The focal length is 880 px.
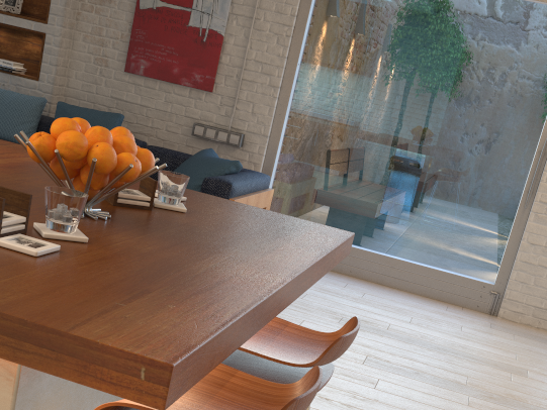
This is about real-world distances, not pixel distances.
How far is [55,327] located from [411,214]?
5.70m

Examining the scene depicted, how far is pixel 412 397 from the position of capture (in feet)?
14.0

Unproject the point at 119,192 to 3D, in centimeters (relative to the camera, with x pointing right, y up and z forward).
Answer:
(-41, 3, 238)

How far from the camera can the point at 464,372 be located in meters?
4.94

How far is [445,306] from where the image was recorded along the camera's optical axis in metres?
6.58

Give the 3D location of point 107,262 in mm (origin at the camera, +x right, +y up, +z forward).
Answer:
(-328, -113, 1736)

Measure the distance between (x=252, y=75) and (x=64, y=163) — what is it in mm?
4956

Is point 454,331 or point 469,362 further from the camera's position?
point 454,331

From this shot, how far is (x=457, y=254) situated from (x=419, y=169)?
27.9 inches

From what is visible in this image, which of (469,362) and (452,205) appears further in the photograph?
(452,205)

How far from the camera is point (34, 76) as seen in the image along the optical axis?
7.35 metres

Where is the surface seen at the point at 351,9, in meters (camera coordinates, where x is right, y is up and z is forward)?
(0.57, 1.42, 6.80)

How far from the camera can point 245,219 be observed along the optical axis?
8.61 feet

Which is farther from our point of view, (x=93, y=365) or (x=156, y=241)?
(x=156, y=241)

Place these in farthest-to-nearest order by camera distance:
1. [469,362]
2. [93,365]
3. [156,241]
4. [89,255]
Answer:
[469,362]
[156,241]
[89,255]
[93,365]

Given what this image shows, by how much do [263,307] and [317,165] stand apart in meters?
5.24

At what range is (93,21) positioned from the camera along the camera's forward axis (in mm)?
7190

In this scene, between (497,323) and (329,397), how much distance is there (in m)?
2.78

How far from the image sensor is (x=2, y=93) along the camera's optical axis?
684 cm

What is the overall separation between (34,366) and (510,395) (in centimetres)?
386

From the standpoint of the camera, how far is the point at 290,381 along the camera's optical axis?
2.24 metres

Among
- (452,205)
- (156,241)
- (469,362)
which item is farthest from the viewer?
(452,205)

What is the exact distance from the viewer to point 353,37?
6.81m
